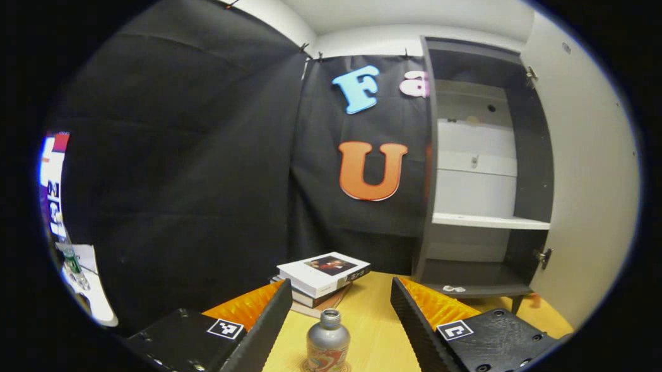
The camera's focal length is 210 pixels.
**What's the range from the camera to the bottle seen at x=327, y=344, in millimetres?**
175

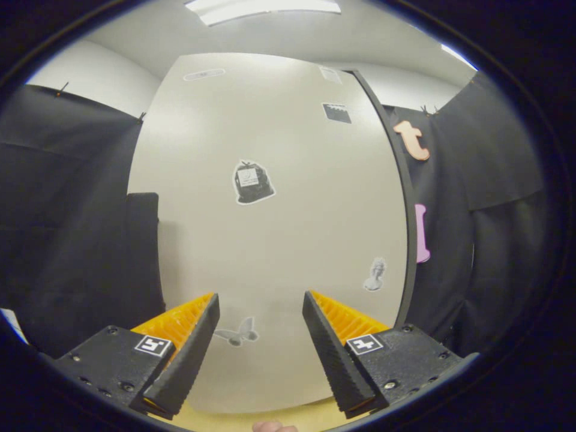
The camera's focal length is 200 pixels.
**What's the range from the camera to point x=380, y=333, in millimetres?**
70

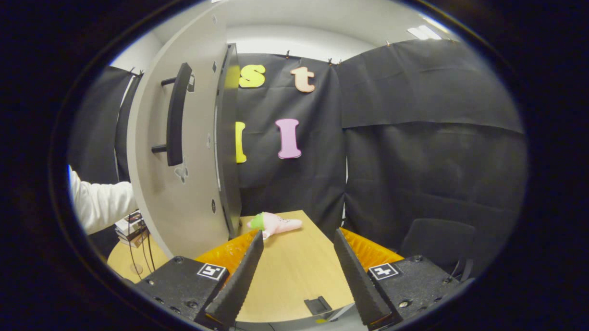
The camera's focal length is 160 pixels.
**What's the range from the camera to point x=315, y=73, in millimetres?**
577

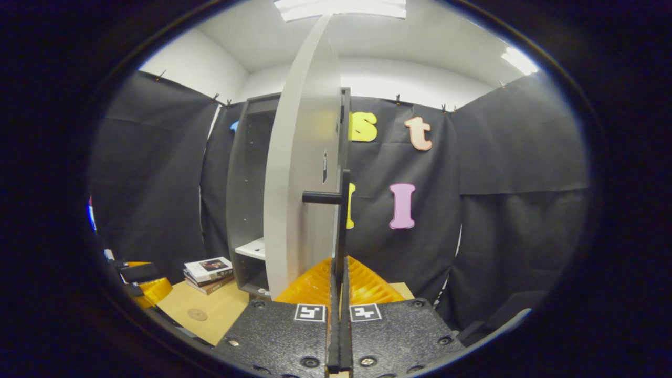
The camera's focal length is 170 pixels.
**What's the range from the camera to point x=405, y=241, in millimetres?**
484

